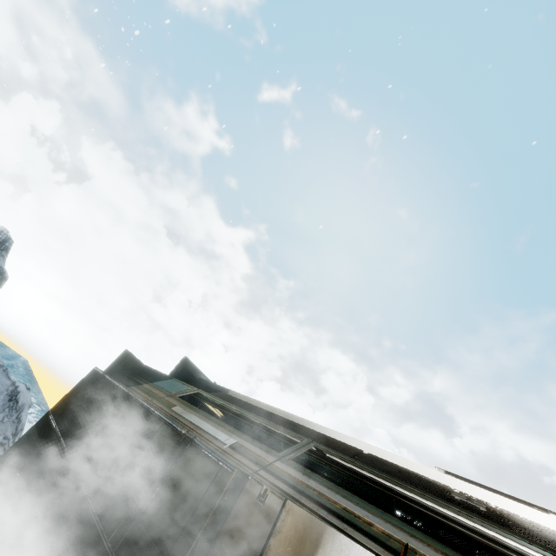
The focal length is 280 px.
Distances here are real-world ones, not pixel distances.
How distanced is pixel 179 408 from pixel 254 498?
2.98 metres

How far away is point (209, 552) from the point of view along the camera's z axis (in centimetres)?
309

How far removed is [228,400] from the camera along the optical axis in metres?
8.23

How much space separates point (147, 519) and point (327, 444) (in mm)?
3485

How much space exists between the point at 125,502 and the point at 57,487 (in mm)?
2085

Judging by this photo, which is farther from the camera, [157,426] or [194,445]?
[157,426]

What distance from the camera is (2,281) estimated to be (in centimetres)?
1091

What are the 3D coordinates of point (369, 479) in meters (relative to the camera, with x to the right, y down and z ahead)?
(1.37, 3.00, 4.14)

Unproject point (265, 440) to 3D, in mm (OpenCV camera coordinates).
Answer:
(-432, 5550, 9523)

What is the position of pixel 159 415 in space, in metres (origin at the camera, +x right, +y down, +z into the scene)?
(-2.14, 2.49, 5.02)

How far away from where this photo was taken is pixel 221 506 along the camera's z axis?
3258 millimetres

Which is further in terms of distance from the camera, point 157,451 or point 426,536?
point 157,451

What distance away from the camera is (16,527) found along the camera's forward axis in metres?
4.63

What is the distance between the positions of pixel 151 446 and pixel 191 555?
75.3 inches

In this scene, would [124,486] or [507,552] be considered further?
[124,486]

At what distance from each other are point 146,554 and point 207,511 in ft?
2.71

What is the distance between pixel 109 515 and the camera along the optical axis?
12.6 ft

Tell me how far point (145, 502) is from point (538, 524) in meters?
5.32

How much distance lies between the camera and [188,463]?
386 centimetres

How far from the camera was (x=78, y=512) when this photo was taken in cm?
418

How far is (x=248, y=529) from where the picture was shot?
120 inches

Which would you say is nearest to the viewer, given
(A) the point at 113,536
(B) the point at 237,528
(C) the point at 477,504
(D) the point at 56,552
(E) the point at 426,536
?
(E) the point at 426,536

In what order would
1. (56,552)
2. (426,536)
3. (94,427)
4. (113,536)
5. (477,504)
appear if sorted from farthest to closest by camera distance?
1. (94,427)
2. (477,504)
3. (56,552)
4. (113,536)
5. (426,536)
